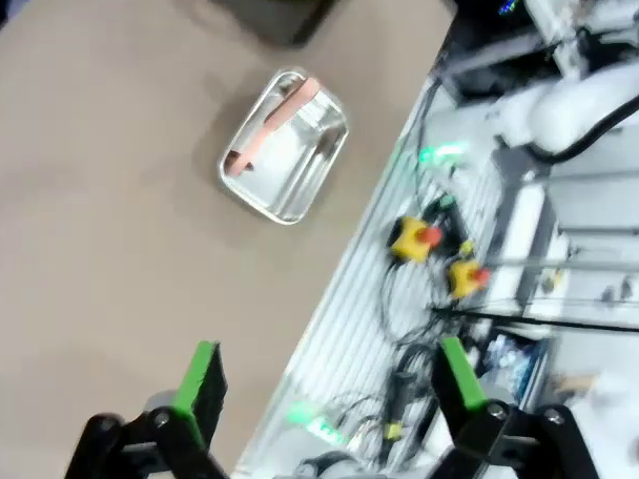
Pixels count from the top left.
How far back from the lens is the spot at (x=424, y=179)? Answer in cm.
89.8
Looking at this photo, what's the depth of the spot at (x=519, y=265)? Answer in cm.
108.6
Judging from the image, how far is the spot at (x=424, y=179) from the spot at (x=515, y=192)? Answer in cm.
43.0
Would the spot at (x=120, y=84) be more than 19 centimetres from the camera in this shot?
Yes
